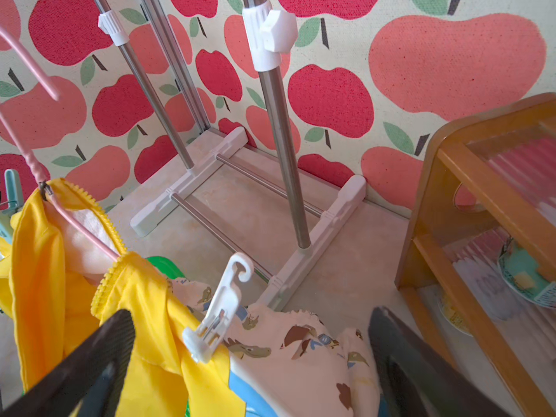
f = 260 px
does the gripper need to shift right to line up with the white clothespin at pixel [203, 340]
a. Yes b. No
b
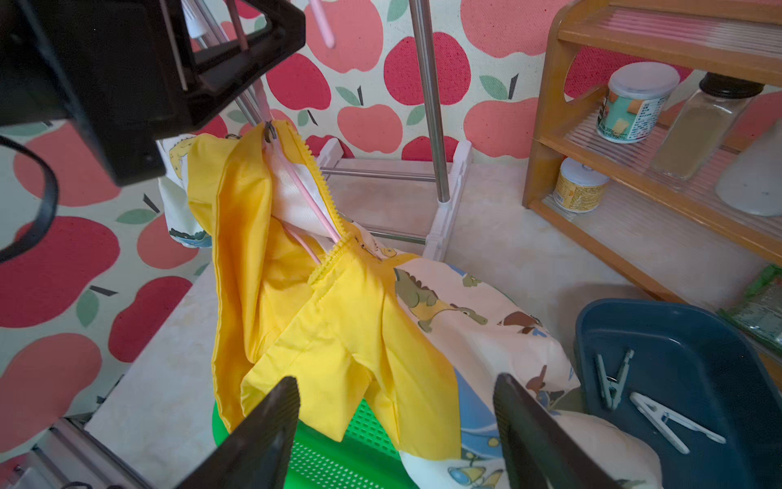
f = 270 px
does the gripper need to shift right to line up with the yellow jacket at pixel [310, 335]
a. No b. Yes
a
